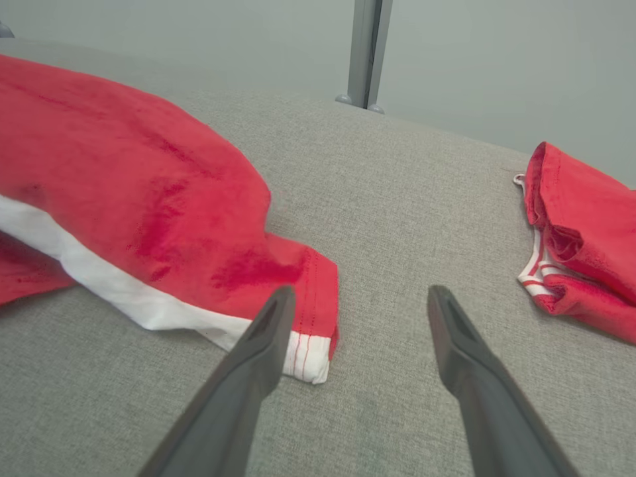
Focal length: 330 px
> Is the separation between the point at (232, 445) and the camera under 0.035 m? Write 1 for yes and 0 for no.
0
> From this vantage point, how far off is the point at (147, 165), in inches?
About 7.3 in.
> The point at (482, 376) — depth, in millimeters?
About 65 mm.
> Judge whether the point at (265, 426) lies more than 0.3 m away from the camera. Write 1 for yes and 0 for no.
0
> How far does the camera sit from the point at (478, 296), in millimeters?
About 202 mm.
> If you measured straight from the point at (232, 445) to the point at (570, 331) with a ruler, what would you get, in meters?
About 0.219 m.
